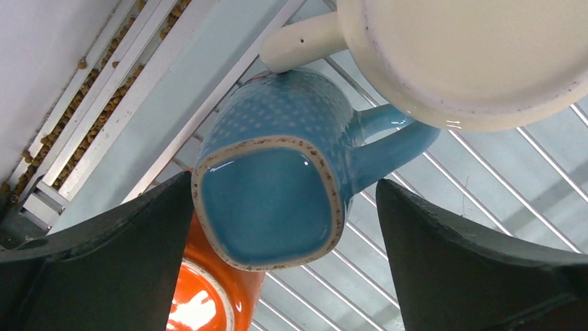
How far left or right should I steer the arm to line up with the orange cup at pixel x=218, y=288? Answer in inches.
left: 1.2 inches
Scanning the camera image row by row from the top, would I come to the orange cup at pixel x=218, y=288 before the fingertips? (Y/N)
N
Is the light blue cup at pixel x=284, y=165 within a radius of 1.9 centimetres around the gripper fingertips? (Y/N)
N
